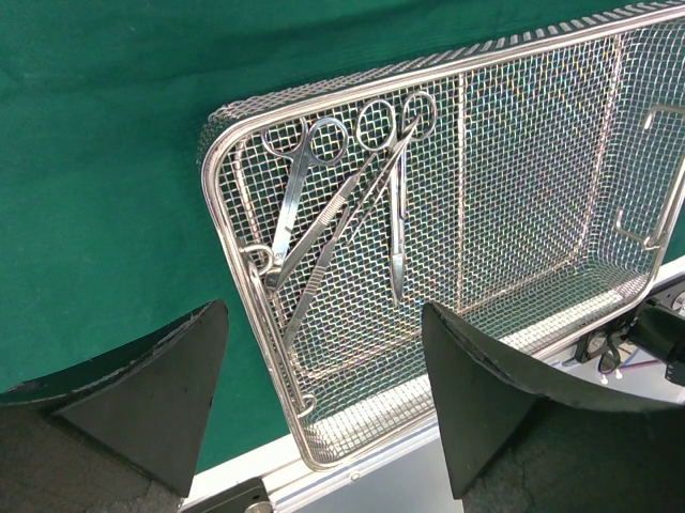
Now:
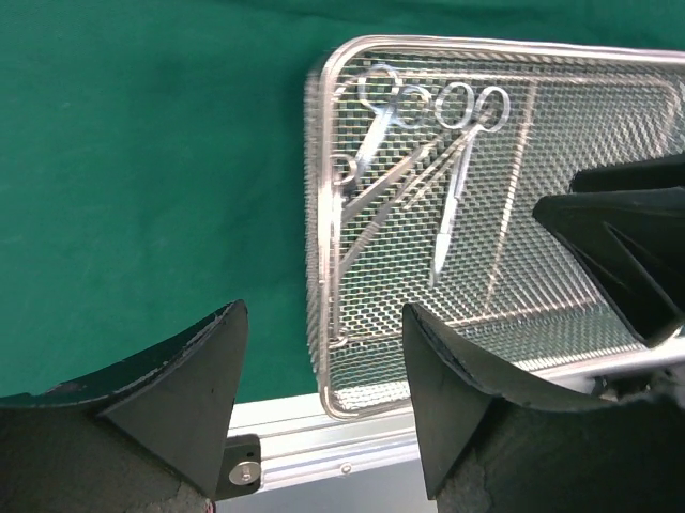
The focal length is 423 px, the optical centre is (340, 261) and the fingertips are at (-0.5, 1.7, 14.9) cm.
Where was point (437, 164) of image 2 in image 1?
[372, 188]
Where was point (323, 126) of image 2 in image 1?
[225, 220]
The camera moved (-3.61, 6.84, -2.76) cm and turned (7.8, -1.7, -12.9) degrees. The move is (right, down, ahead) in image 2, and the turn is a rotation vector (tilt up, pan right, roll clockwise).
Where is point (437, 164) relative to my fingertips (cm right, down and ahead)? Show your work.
In image 1: (372, 188)
Lens distortion: small
With the camera's turn undone = (372, 188) rotated by (-7.8, 1.7, 12.9) degrees = (393, 256)
Shift in y = 256 - 164 = 92 px
Pixels from centre = 256 - 261 = -5 px
Depth = (focal length · move down - pixels from centre · move ahead) / shift = (423 · 6.84 - (-5) · (-2.76)) / 92 = (2893.32 - 13.8) / 92 = 2879.52 / 92 = 31.3 cm
Right of the camera = (x - centre x) · depth / focal length = (437 - 340) · 31.3 / 423 = 7.2 cm
Down from the camera = (y - centre y) · depth / focal length = (164 - 261) · 31.3 / 423 = -7.2 cm
From the fingertips = (right, down, depth) - fingertips = (7.2, -7.2, 31.3) - (-0.5, 1.7, 14.9) = (7.7, -8.9, 16.4) cm
Would the fingertips close on that exact spot? no
